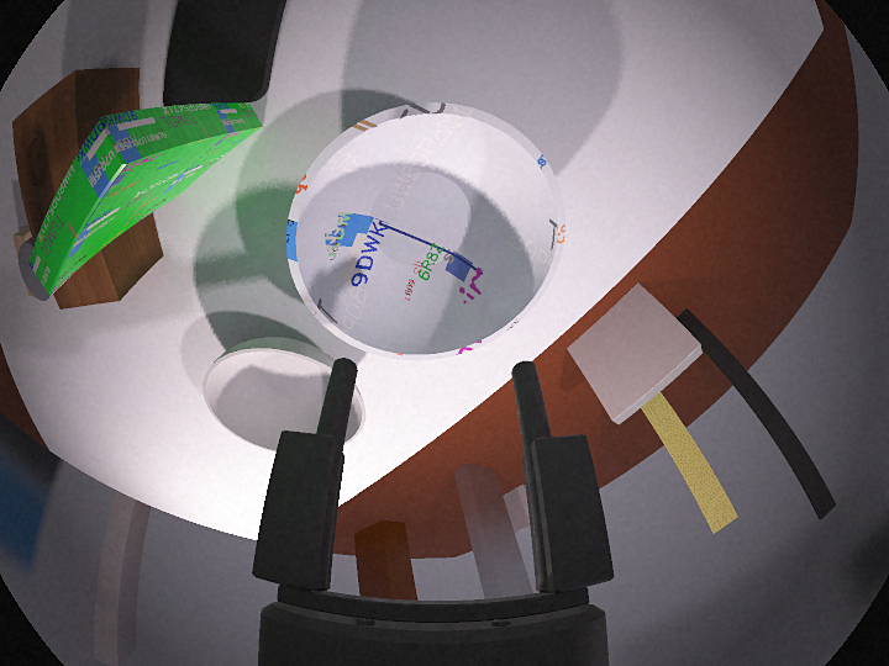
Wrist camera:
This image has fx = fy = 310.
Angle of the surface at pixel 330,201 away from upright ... 40°
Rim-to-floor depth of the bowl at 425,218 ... 4.8 centimeters
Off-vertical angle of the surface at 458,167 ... 54°
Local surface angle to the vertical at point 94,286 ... 90°
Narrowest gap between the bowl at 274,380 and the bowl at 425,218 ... 3.2 centimeters
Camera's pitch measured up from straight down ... 41°
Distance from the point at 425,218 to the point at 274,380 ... 18.8 centimeters
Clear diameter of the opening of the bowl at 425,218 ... 13.4 centimeters
